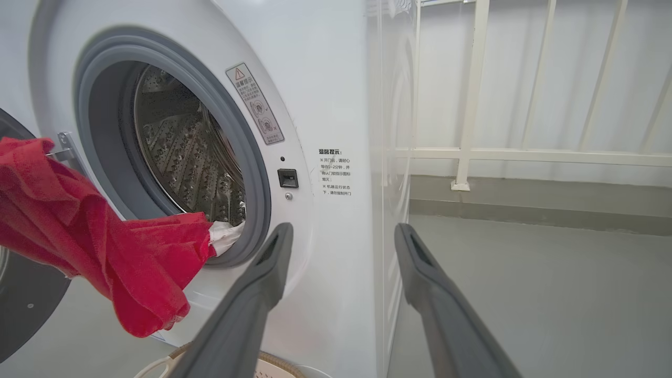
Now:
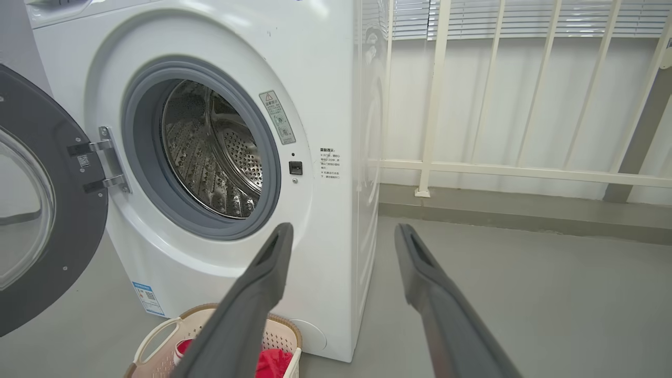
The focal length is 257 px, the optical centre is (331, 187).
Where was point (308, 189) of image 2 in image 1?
[308, 210]
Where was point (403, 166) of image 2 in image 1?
[436, 155]
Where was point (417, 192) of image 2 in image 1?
[454, 185]
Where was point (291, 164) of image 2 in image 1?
[281, 172]
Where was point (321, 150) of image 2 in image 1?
[321, 152]
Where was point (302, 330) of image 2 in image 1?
out of view
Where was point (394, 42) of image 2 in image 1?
[423, 8]
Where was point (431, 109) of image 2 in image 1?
[471, 86]
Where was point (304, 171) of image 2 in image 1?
[300, 183]
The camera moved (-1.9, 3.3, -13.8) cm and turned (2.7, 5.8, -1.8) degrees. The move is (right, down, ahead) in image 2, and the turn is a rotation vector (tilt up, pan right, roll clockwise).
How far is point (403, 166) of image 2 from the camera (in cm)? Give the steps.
Same point in image 1: (436, 155)
Lens distortion: small
With the camera's turn undone = (436, 155) rotated by (-2.7, -5.8, 1.8) degrees = (407, 171)
Shift in y = 171 − 166 = 5 px, too small to triangulate
Depth ≈ 120.9 cm
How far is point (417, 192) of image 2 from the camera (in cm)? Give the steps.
Same point in image 1: (454, 185)
Lens distortion: small
With the camera's turn undone = (454, 185) rotated by (-2.7, -5.8, 1.8) degrees = (423, 200)
Shift in y = 200 − 192 = 8 px, too small to triangulate
Depth ≈ 122.4 cm
